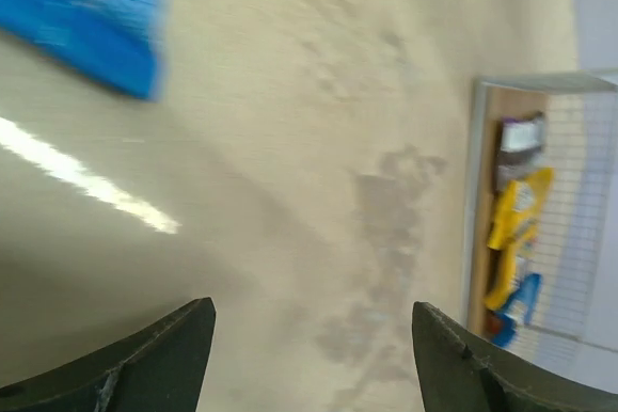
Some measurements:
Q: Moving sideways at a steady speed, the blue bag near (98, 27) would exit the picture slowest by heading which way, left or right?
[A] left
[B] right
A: B
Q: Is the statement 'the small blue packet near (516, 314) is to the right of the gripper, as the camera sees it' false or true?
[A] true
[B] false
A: A
